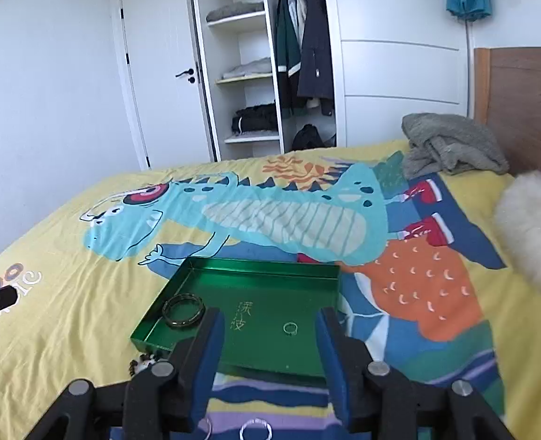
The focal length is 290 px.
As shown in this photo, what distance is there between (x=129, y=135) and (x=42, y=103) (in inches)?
39.01

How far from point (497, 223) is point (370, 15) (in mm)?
1265

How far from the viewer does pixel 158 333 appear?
1.391 feet

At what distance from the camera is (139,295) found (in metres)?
0.514

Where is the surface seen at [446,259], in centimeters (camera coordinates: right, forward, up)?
(30.0, 42.0, -6.2)

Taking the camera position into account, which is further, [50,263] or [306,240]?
[50,263]

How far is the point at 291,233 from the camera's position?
0.625 meters

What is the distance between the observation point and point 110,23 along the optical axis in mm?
1892

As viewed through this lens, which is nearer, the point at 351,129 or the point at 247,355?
the point at 247,355

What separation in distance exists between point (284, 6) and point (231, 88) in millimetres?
654

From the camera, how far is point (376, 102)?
1.335 meters

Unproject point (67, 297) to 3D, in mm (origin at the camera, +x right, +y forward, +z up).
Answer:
(-464, 520, -168)

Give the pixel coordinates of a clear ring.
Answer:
(256, 434)

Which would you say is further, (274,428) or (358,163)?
(358,163)

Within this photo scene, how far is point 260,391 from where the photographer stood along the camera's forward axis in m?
0.325

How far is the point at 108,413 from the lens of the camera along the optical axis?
0.193 feet

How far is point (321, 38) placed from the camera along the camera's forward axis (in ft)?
4.181

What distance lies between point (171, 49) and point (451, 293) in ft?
7.454
